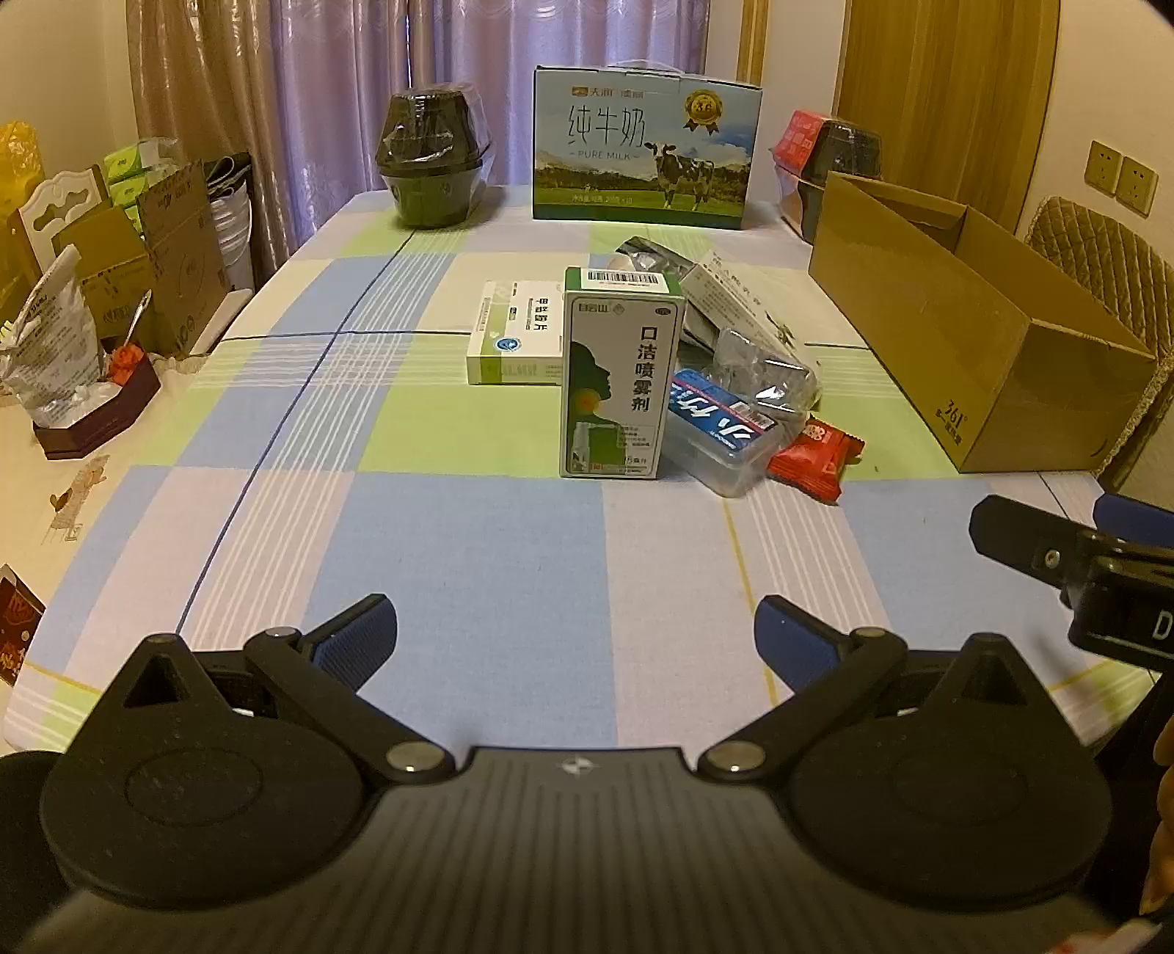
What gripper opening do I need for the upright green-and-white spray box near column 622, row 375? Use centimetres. Approx. 5.5 centimetres.
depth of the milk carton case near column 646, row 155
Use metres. Approx. 0.595 metres.
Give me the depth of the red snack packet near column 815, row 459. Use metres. Approx. 0.304 metres.
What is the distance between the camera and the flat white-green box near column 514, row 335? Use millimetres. Approx. 375 millimetres.
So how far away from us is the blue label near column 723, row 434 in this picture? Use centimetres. Approx. 29.9 centimetres.
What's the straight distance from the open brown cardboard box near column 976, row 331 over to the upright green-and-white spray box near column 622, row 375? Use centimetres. Approx. 26.2 centimetres.
